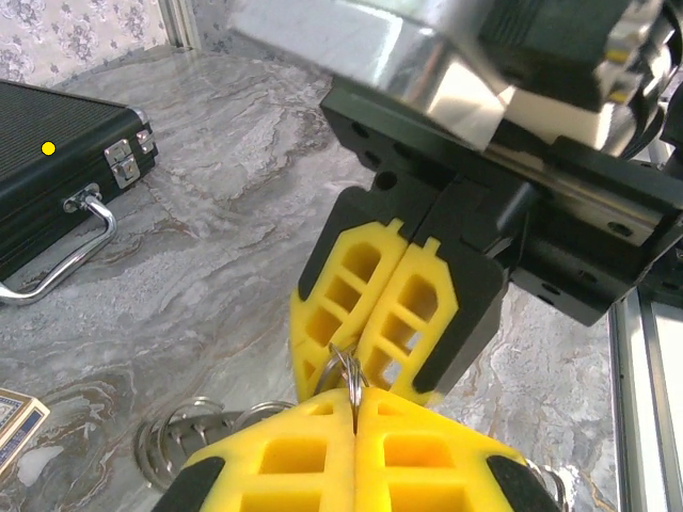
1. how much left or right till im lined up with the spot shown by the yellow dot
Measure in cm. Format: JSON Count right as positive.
{"right_cm": -24.6}
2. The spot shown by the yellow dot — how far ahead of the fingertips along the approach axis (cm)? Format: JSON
{"answer_cm": 26.9}
